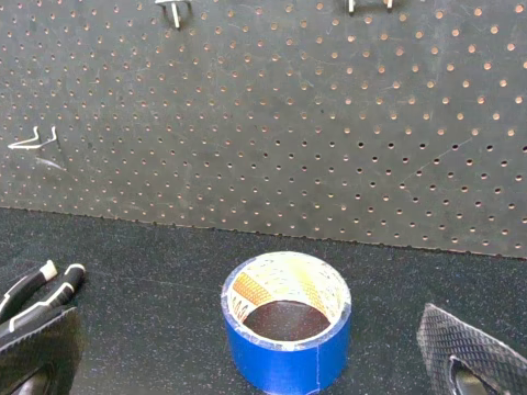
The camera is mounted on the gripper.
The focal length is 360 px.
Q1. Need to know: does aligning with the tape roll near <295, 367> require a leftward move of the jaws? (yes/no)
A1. no

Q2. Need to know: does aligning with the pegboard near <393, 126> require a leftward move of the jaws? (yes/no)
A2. no

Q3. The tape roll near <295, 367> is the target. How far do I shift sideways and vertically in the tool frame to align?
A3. The gripper should go 1 inch to the right and 5 inches down.

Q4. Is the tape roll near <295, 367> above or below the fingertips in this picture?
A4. The tape roll near <295, 367> appears below the fingertips in the picture.

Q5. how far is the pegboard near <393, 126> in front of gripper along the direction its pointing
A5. Estimated 10 inches.

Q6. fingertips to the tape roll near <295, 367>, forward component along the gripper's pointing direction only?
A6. Roughly 3 inches.

